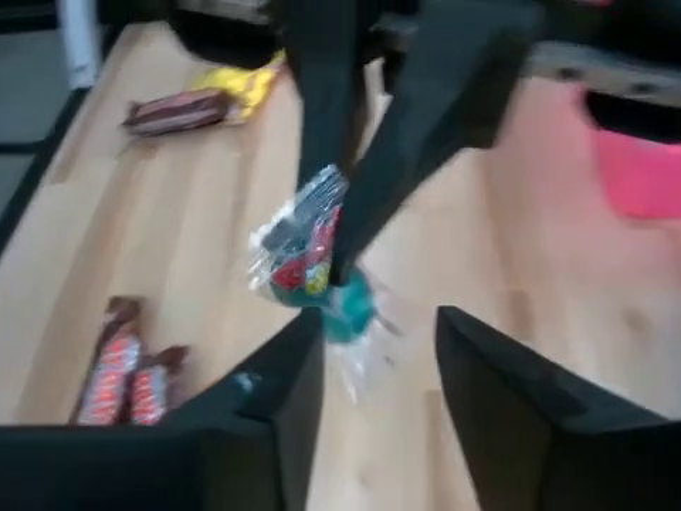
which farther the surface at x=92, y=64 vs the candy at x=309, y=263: The surface at x=92, y=64
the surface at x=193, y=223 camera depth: 13.9 inches
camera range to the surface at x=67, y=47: 20.9 inches
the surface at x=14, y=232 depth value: 14.6 inches
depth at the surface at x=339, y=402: 10.5 inches
